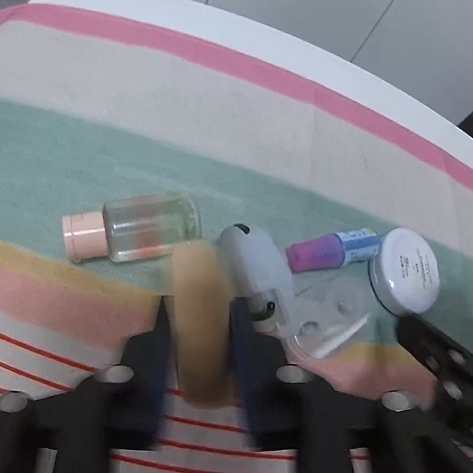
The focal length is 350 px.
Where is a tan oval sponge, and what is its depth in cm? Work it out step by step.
Location: (200, 325)
Edges: (171, 324), (228, 323)
Size in the image = √((228 - 171)² + (324 - 323)²) = 57 px
Actual size ≈ 1.8 cm
Depth = focal length · actual size / size in the image = 350 · 1.8 / 57 = 11.1 cm
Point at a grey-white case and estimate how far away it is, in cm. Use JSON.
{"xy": [259, 268], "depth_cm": 14.0}
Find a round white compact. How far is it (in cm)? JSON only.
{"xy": [406, 271], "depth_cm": 18.1}
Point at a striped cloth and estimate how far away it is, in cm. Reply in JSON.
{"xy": [89, 110], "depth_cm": 19.5}
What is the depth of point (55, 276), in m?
0.150
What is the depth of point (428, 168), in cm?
25.5
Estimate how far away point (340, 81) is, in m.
0.271
